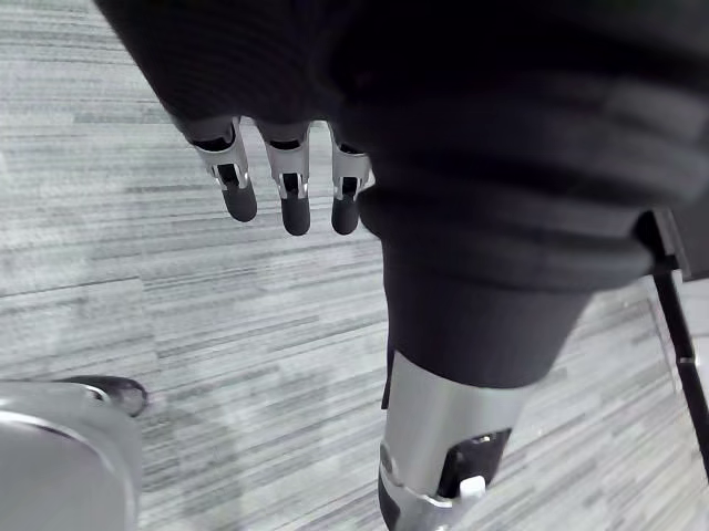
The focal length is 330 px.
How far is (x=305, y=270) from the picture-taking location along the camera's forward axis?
63.8cm

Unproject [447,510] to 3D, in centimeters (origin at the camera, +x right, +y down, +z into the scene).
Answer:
(2.3, 6.5, 9.2)

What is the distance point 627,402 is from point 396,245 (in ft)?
4.22

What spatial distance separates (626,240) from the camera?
6.2 cm

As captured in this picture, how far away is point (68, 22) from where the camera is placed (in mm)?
547

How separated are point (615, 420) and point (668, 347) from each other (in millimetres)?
444

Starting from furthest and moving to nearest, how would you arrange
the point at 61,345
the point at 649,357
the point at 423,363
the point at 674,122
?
1. the point at 649,357
2. the point at 61,345
3. the point at 423,363
4. the point at 674,122

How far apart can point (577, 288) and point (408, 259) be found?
3.3cm

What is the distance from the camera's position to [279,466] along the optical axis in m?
0.55

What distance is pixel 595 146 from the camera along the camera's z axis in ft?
0.17

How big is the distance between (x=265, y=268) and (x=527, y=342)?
0.58 metres

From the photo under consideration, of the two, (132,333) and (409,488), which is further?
(132,333)

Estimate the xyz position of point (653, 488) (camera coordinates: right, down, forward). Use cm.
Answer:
(85.6, 62.9, 97.5)

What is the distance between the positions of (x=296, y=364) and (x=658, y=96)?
1.967 ft

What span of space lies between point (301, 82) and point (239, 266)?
0.56 metres

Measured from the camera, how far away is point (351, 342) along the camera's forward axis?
0.65 metres

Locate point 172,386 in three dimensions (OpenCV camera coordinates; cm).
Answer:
(-29.2, 16.9, 51.0)

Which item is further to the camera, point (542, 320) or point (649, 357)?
point (649, 357)

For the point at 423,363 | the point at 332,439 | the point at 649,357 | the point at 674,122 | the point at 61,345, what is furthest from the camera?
the point at 649,357

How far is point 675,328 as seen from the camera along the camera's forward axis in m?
1.17

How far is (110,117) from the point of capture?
0.55 m

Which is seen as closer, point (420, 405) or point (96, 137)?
point (420, 405)

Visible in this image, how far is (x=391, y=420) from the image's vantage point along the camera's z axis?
0.305ft
